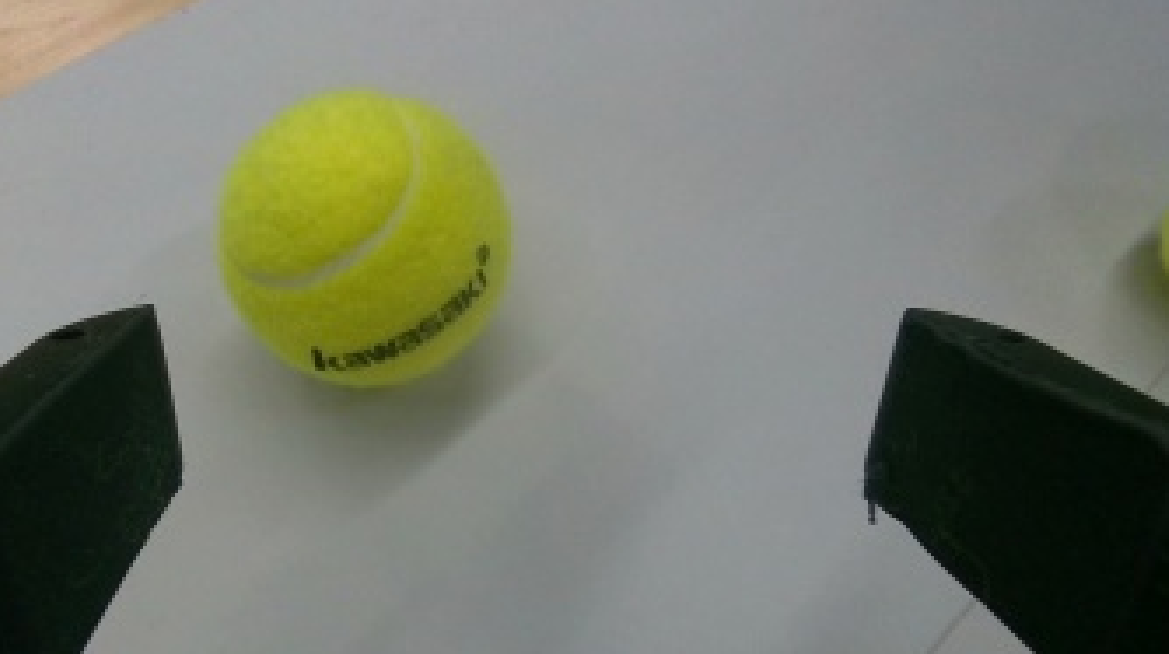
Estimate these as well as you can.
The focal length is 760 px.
In the real world, how wide is the yellow tennis ball located at x=365, y=239? In mm, please. Tell me briefly. It measures about 60 mm.
Find the depth of the yellow tennis ball located at x=365, y=239. In mm, please. Tell me briefly. It's about 145 mm away.
